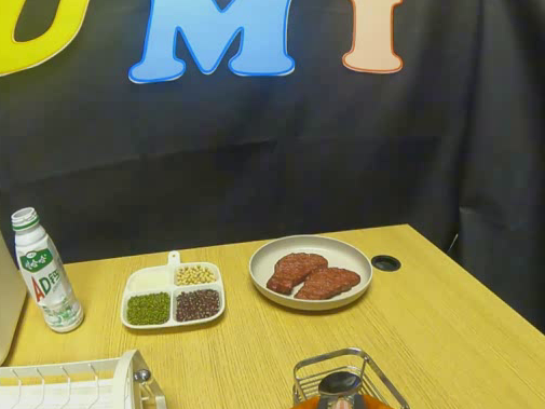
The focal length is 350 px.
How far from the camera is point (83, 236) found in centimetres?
71.4

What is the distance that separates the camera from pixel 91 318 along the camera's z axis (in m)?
0.45

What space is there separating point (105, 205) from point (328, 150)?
536mm

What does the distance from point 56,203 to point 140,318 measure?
16.60 inches

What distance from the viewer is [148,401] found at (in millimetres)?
300

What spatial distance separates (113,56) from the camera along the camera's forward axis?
0.63 meters

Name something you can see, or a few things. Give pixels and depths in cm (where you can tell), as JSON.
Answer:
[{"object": "small wire basket", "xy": [381, 378]}, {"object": "spoon", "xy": [340, 384]}, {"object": "small bottle", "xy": [46, 270], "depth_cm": 37.5}, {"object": "table", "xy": [490, 367], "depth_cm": 31.5}]

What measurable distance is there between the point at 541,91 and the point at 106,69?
103.1 cm

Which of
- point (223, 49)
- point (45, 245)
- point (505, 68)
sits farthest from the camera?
point (505, 68)

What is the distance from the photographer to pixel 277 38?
2.414 ft

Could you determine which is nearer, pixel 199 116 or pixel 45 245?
pixel 45 245

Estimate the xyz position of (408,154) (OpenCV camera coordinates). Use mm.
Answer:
(363, -167, 915)

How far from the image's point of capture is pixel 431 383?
1.012ft

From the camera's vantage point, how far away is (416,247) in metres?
0.66

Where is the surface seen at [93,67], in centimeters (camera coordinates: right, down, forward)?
(-39.0, -34.3, 62.3)

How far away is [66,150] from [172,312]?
18.81 inches

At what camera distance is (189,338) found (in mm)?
419

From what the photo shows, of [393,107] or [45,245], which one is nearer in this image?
[45,245]
